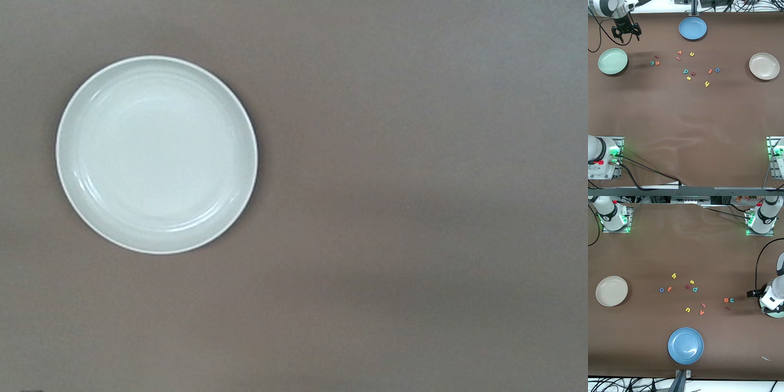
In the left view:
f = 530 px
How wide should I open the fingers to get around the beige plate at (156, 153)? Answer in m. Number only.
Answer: 0.201
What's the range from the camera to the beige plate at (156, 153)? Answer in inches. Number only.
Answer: 21.1
